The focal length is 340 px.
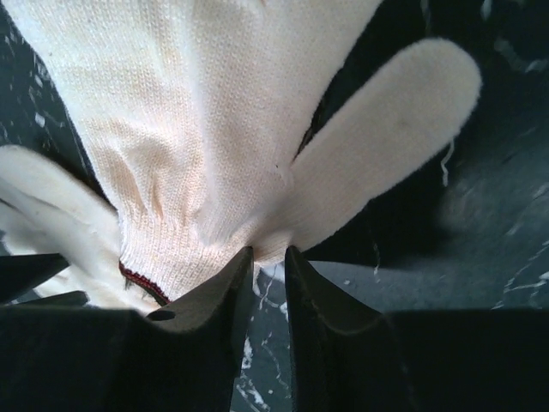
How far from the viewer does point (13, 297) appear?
0.755 ft

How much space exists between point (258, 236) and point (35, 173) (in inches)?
5.40

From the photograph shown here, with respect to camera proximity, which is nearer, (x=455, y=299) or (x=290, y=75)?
(x=290, y=75)

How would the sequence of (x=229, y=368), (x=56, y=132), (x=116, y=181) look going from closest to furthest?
1. (x=229, y=368)
2. (x=116, y=181)
3. (x=56, y=132)

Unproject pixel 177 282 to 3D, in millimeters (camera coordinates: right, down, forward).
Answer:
(-49, 37, 169)

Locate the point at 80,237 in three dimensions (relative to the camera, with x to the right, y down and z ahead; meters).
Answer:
(-0.121, 0.017, 0.207)

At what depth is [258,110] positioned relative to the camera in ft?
0.359

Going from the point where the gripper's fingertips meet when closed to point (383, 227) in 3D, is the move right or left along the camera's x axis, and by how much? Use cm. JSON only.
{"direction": "right", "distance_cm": 4.3}

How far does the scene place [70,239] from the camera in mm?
214

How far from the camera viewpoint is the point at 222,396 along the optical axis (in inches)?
2.67

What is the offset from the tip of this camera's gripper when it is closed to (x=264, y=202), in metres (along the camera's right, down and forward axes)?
(-0.002, -0.022, -0.020)

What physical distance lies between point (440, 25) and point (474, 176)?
45 mm

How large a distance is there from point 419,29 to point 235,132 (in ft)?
0.203

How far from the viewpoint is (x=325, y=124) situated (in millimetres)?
113

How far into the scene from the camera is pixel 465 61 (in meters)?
0.086

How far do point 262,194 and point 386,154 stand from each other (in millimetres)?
46

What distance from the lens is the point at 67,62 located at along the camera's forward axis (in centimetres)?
12.4

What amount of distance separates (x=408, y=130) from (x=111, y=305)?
0.743 ft

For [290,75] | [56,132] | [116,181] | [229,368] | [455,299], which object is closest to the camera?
[229,368]

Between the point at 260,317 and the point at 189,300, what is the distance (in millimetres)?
112

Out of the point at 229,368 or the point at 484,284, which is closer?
the point at 229,368

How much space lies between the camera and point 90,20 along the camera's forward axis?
4.44 inches

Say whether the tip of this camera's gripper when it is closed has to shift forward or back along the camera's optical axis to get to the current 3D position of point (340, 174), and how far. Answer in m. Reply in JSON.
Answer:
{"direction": "back", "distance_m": 0.033}

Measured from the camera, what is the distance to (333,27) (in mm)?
92

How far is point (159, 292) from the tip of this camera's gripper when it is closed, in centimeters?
6.9

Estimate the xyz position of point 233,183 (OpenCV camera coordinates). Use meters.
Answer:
(-0.015, -0.010, 0.125)

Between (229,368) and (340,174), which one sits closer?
(229,368)
